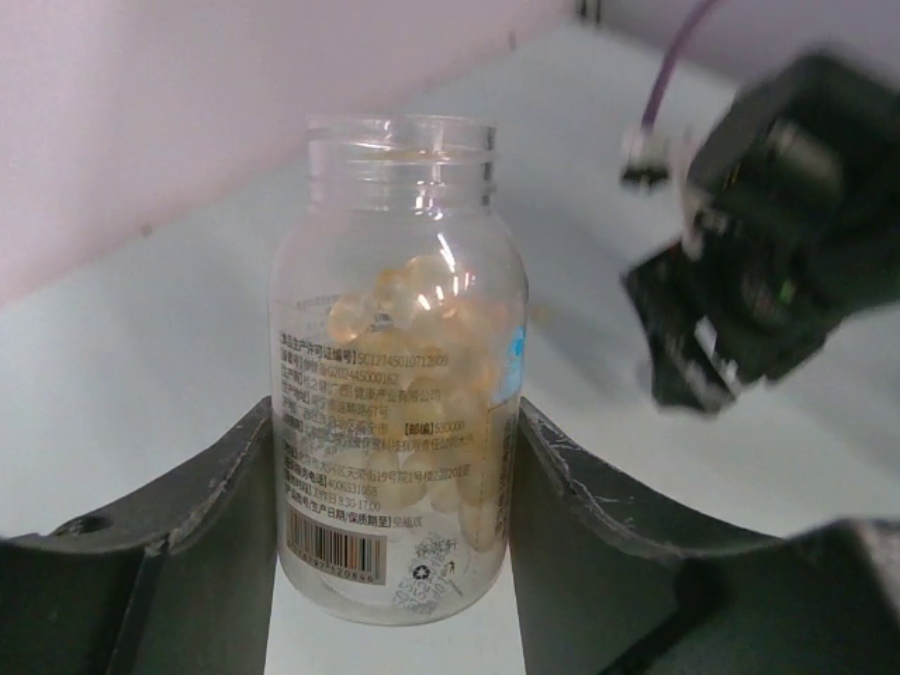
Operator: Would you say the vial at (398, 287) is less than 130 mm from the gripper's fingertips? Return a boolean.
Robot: True
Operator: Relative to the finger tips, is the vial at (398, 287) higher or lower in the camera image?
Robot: Higher
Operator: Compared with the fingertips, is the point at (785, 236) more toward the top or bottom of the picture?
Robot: Top
